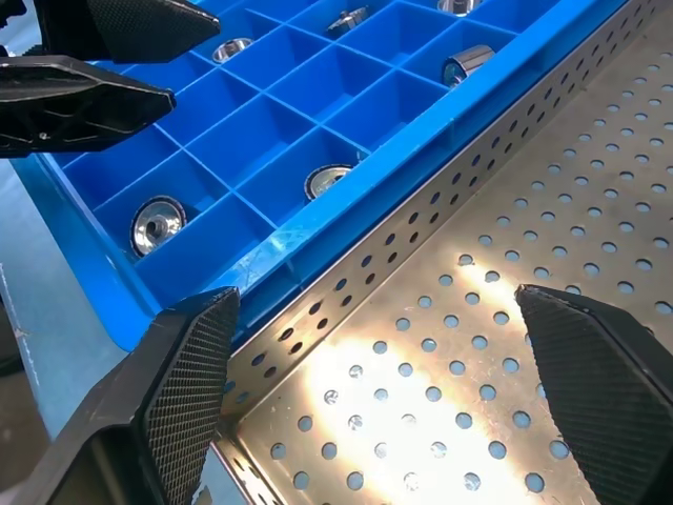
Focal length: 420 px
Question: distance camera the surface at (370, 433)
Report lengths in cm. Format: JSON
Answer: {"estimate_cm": 16.9}

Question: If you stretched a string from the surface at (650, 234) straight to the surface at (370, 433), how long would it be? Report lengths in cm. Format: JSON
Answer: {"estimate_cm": 16.2}

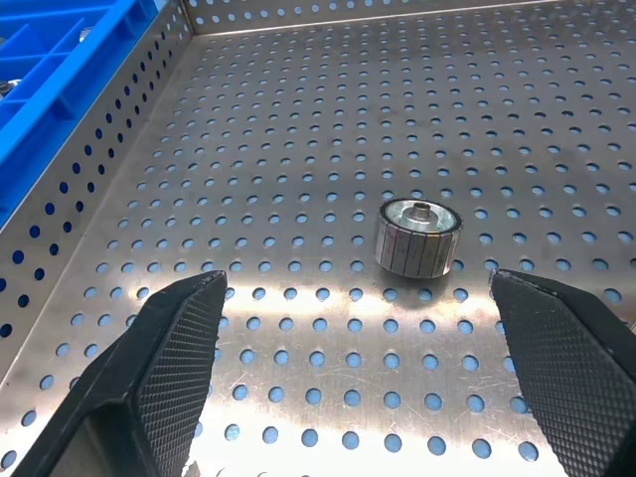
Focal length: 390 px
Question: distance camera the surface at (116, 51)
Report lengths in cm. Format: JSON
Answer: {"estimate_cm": 27.6}

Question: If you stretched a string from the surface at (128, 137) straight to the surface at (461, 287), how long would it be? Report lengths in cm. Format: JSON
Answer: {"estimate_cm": 24.2}

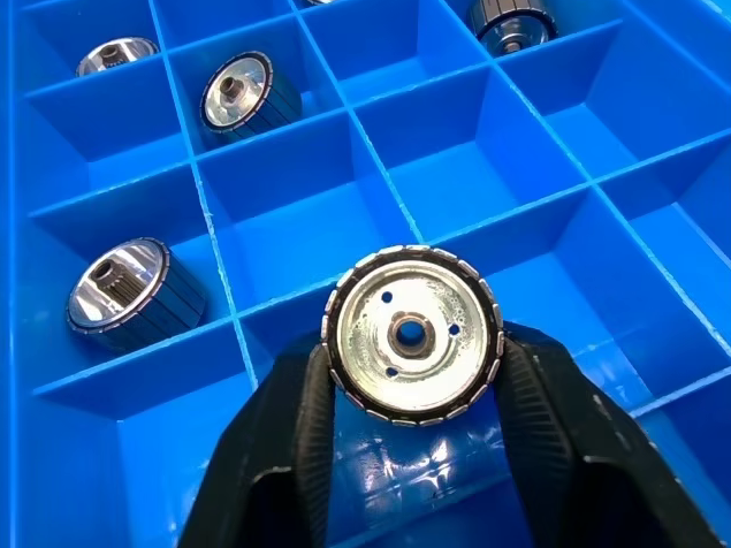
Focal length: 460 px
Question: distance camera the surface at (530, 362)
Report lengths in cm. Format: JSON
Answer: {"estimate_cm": 8.3}

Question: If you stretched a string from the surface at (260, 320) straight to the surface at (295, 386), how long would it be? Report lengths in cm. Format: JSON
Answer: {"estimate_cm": 3.9}

